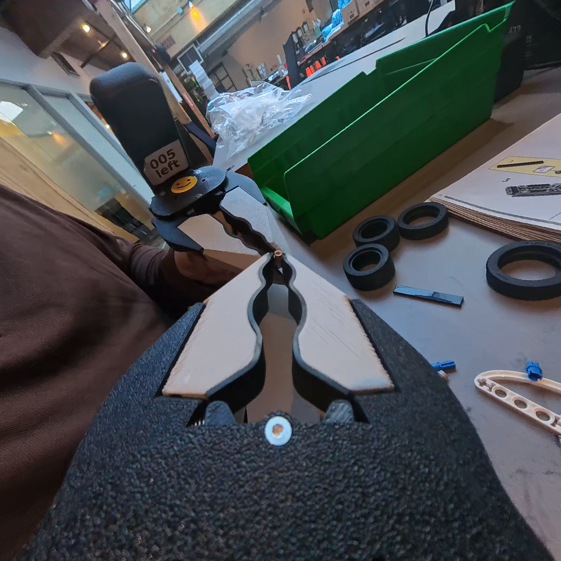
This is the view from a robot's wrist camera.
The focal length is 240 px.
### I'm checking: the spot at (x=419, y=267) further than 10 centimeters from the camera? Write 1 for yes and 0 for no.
1

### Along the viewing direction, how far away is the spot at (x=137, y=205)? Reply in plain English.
About 416.7 centimeters from the camera.

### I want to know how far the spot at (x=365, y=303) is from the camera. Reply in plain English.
Approximately 21.4 centimeters.

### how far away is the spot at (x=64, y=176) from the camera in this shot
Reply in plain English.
Roughly 305.5 centimeters.

